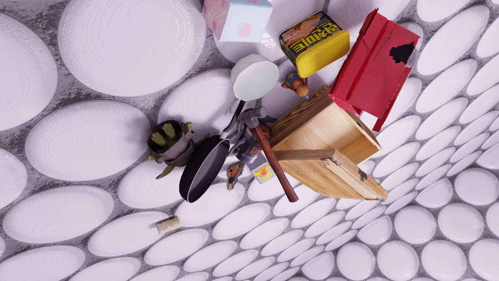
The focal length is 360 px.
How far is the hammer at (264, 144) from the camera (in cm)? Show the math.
Opposite edges: (256, 107), (291, 202)
True size across the line of sight: about 27.0 cm
Apparent size = sqrt((291 - 256)^2 + (202 - 107)^2) = 101 px
Depth = focal length * true size / apparent size = 360 * 27.0 / 101 = 96.2 cm
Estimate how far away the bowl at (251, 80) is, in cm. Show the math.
Opposite edges: (230, 77), (278, 77)
True size across the line of sight: about 11.3 cm
Apparent size = 278 - 230 = 48 px
Depth = focal length * true size / apparent size = 360 * 11.3 / 48 = 84.8 cm
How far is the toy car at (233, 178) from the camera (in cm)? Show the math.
Opposite edges: (243, 162), (227, 189)
True size across the line of sight: about 10.1 cm
Apparent size = sqrt((243 - 227)^2 + (189 - 162)^2) = 31 px
Depth = focal length * true size / apparent size = 360 * 10.1 / 31 = 117.3 cm
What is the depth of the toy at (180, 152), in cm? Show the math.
Opposite edges: (194, 132), (155, 178)
True size across the line of sight: about 15.1 cm
Apparent size = sqrt((194 - 155)^2 + (178 - 132)^2) = 60 px
Depth = focal length * true size / apparent size = 360 * 15.1 / 60 = 90.6 cm
